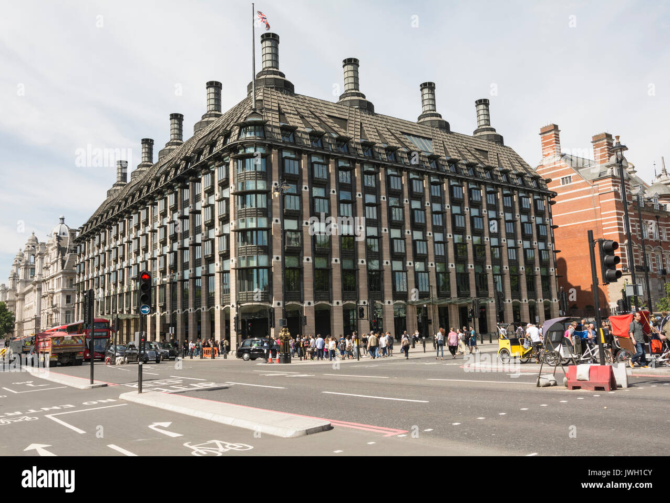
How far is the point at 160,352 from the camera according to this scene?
131 ft

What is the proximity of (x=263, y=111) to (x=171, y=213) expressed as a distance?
19.8m

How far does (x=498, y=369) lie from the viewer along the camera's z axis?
66.3 ft

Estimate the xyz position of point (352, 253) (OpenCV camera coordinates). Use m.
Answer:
(1.94, 0.25, 54.31)

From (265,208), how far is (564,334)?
114 feet

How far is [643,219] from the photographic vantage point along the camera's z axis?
6778 cm

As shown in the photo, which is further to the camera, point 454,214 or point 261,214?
point 454,214

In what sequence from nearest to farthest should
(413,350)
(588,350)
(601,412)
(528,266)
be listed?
(601,412) → (588,350) → (413,350) → (528,266)

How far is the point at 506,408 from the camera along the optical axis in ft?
33.4

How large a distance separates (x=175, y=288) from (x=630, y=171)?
66.6 metres

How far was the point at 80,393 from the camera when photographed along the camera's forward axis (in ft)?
53.9

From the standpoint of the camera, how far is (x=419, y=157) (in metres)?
63.0

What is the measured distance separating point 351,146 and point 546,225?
111 ft

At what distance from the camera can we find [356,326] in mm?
53118

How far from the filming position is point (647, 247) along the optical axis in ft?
217

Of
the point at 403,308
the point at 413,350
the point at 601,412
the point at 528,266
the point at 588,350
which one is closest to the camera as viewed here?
the point at 601,412

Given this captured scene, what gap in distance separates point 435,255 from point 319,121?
69.4 ft

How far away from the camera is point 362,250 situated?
179 ft

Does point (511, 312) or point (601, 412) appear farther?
point (511, 312)

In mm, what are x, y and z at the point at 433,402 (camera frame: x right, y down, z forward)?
(2235, 3435, 11367)

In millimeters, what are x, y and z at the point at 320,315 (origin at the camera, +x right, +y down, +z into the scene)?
(-1498, 6741, 52850)

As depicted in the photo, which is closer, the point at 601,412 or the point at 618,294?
the point at 601,412

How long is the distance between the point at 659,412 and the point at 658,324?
454 inches
